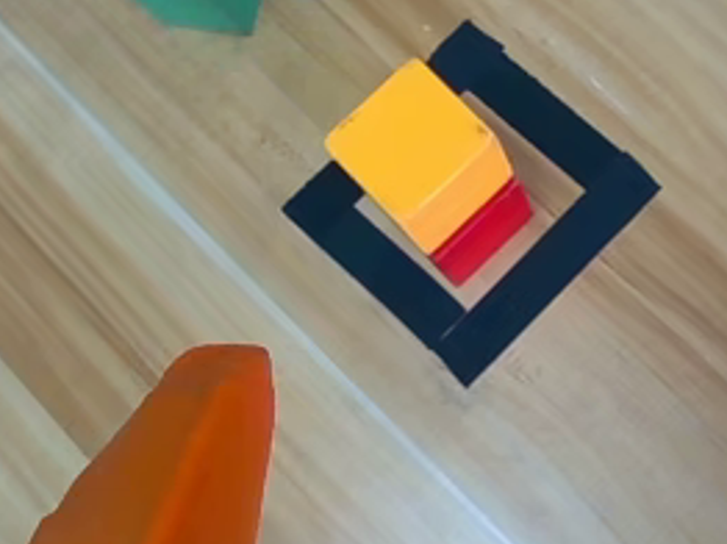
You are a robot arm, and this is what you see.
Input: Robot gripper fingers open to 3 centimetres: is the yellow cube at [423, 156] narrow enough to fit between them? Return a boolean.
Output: false
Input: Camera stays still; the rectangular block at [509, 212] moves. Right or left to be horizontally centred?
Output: left
